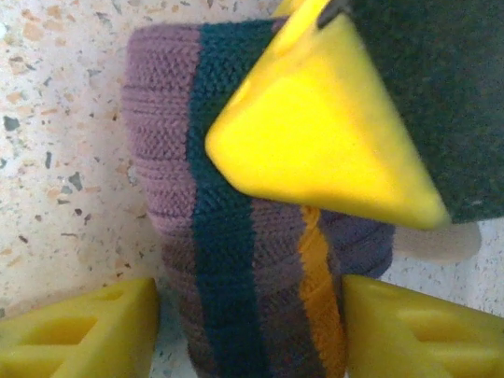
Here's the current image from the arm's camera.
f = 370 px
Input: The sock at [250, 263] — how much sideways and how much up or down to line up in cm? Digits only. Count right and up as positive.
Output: 0.1, 2.2
